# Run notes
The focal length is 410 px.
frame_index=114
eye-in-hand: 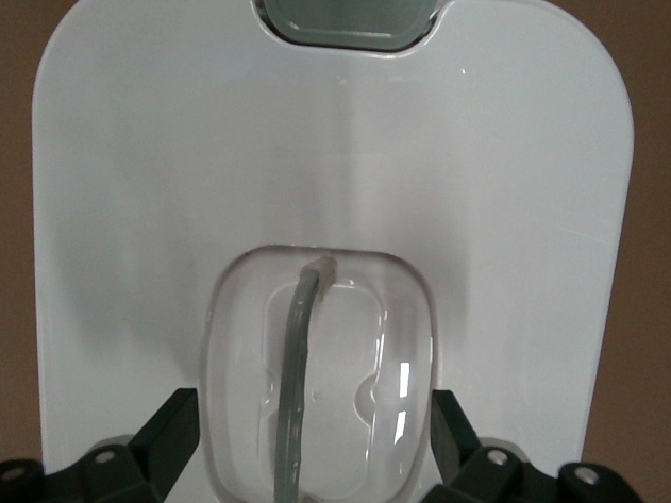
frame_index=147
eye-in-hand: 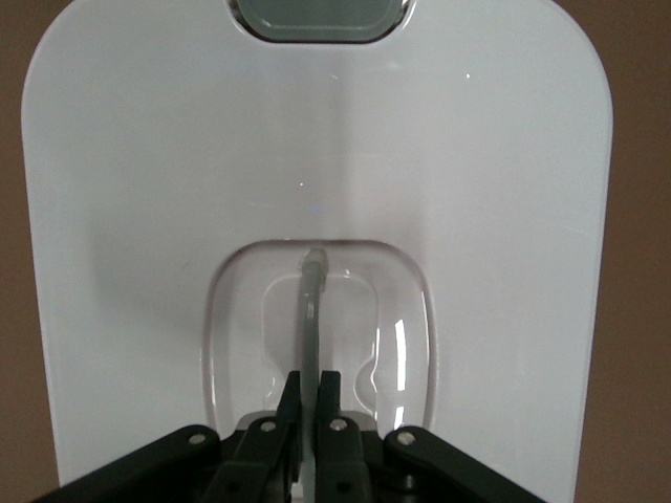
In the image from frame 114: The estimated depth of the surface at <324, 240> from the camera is 0.16 m.
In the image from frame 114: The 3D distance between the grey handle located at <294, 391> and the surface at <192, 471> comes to 0.06 m.
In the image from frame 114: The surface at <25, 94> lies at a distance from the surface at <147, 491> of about 0.15 m.
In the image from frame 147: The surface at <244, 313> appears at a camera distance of 0.17 m.
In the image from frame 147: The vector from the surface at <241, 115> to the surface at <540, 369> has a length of 0.16 m.
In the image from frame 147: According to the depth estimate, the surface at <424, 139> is 0.15 m from the camera.
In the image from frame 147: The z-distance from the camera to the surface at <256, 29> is 0.15 m.
